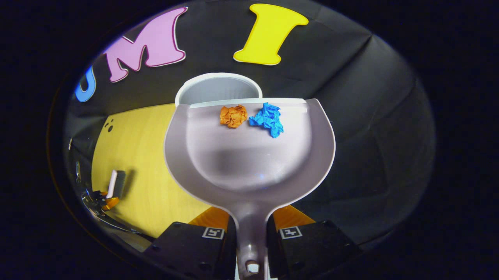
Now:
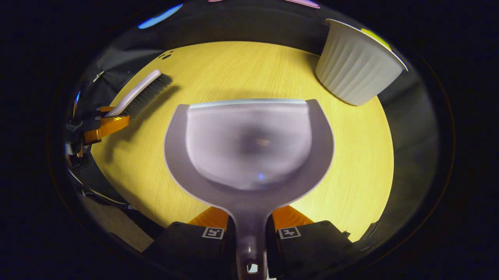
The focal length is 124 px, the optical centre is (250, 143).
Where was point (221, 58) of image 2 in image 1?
[147, 158]
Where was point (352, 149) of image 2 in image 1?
hidden
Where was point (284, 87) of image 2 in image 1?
hidden
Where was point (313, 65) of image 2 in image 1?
hidden
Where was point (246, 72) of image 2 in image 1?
[167, 179]
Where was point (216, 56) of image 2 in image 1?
[143, 154]
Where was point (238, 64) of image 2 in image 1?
[160, 168]
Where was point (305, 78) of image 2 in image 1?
hidden
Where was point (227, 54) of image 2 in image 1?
[149, 150]
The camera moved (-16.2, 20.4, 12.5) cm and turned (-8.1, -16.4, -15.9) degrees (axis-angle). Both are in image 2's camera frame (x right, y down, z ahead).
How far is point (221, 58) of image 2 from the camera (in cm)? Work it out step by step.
In image 1: (147, 158)
Lens distortion: too large to triangulate
Estimated depth ≈ 27.7 cm
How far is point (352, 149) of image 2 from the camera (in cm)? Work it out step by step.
In image 1: hidden, so can't triangulate
Estimated depth ≈ 17.7 cm
